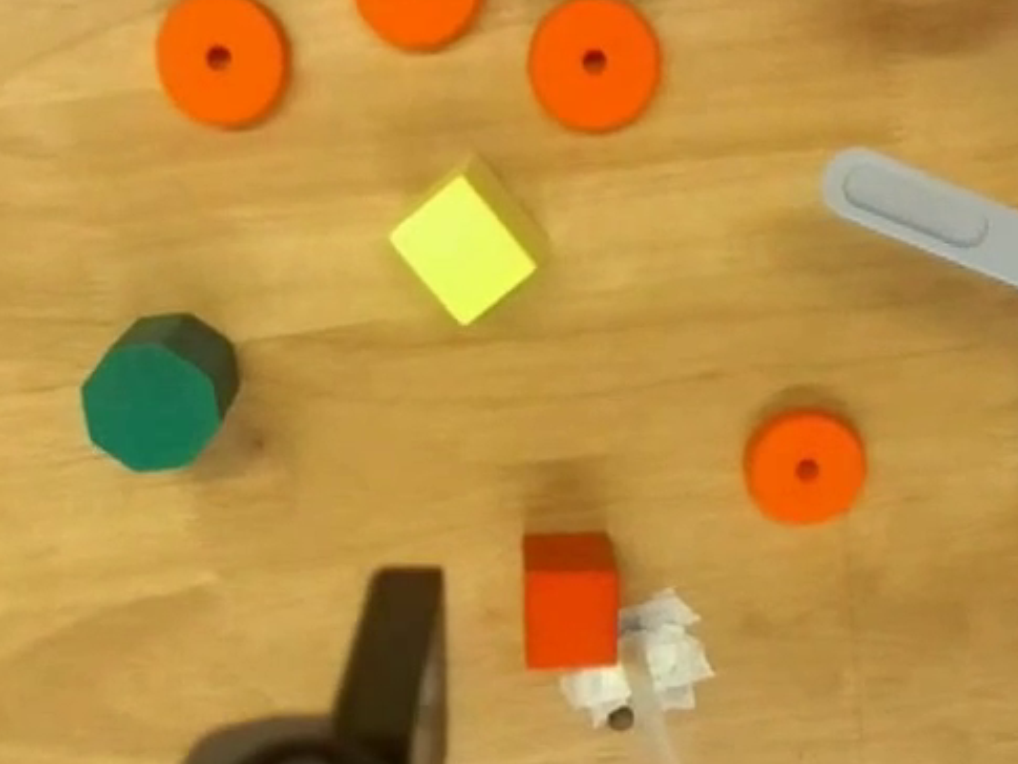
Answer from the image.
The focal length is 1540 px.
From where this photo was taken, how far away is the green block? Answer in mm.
Roughly 432 millimetres
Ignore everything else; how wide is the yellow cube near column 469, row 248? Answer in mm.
Roughly 36 millimetres
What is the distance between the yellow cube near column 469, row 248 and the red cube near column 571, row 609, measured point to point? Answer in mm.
Roughly 113 millimetres
